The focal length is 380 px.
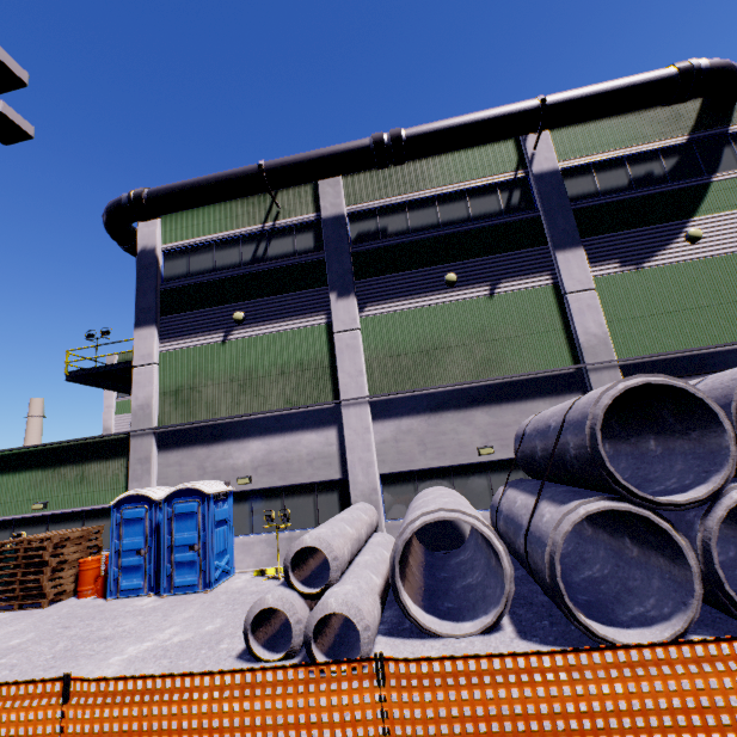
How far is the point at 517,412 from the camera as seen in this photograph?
40.7 feet

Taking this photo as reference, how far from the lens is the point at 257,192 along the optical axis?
573 inches

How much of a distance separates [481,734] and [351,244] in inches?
557

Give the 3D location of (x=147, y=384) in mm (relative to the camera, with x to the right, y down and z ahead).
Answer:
(-8396, 574, 14433)

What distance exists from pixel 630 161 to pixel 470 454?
39.7 ft

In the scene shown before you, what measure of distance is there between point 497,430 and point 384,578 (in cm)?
642

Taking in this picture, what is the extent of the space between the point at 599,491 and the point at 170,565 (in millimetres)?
11082

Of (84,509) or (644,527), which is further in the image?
(84,509)

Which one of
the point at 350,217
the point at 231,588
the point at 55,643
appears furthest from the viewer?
the point at 350,217

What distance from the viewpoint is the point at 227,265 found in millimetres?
15484

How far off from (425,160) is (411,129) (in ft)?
5.80

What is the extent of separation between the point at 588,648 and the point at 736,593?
575cm

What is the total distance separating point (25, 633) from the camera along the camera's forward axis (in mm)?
9017

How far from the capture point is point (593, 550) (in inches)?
335

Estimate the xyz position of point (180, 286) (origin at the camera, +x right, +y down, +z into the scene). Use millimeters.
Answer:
(-7642, -3369, 15451)

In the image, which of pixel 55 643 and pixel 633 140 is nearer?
pixel 55 643

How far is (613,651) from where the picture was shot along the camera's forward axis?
3.09 meters

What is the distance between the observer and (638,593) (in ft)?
21.1

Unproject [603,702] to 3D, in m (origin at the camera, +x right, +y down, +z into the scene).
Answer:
(1.82, 2.58, 2.99)

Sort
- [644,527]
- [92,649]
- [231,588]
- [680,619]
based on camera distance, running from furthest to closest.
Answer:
1. [231,588]
2. [92,649]
3. [644,527]
4. [680,619]

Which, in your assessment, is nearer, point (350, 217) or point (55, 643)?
point (55, 643)

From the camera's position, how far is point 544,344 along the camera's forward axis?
12763 mm

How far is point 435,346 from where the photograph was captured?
1330 centimetres
